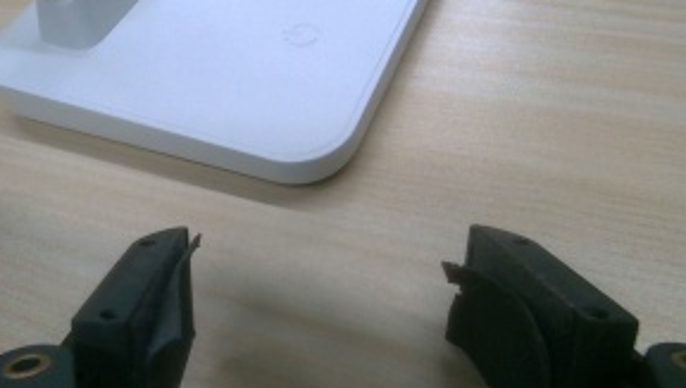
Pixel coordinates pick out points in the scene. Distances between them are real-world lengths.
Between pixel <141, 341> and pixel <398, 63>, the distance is five inches.
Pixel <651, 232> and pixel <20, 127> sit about seven inches from each other.
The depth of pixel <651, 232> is five inches.
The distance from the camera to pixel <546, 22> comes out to seven inches.
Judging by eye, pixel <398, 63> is six inches from the camera.
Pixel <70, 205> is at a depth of five inches.
